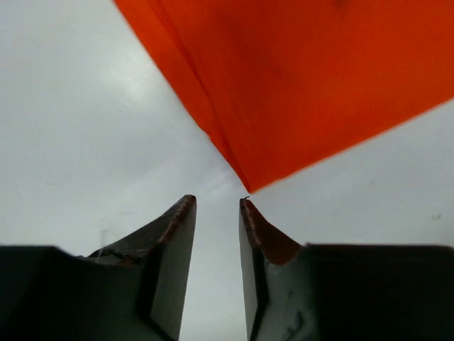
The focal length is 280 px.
Operator: how far forward must the claw go to be level with the orange cloth seen at [289, 82]
(Unit: inches)
Robot: 2.7
Operator: Does aligning the hand with the orange cloth seen at [289, 82] involve moving right? (Y/N)
Robot: Y.
